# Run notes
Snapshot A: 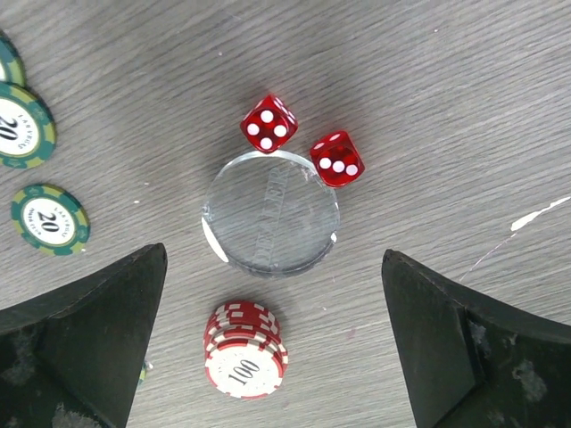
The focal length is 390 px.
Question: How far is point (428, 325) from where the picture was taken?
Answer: 10.6 cm

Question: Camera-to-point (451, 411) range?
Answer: 9.2 cm

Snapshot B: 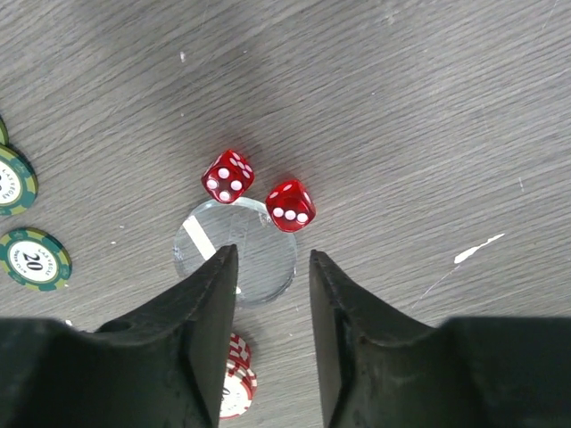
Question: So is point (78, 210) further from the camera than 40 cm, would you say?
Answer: no

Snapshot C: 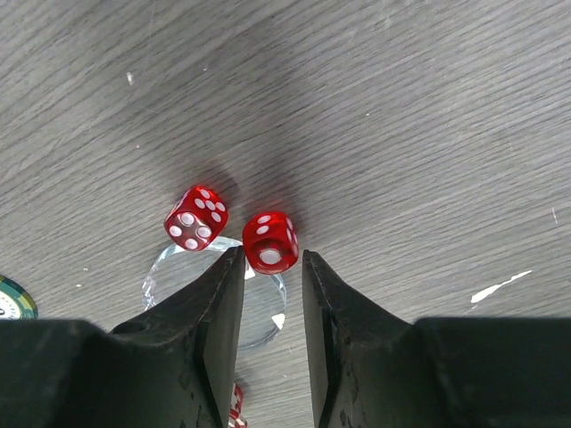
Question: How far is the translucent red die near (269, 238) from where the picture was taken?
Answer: 14.2 cm

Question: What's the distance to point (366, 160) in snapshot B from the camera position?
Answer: 17.6 cm

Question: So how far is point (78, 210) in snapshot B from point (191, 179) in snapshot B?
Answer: 6.4 cm

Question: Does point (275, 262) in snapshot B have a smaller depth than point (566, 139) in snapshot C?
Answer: no

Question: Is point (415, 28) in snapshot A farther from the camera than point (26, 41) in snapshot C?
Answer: yes

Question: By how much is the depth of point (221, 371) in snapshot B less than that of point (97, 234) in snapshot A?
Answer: 7.7 cm

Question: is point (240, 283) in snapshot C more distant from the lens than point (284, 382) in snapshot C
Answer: no

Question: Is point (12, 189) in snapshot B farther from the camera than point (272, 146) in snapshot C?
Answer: yes

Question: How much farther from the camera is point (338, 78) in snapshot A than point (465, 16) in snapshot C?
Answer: 4.1 cm

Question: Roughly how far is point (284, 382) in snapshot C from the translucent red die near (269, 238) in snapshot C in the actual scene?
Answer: 10.1 cm

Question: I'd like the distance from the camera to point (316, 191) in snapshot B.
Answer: 18.4 cm

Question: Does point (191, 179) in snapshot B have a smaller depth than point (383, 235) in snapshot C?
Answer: no

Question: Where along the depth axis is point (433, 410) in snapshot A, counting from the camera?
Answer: 10.2 cm

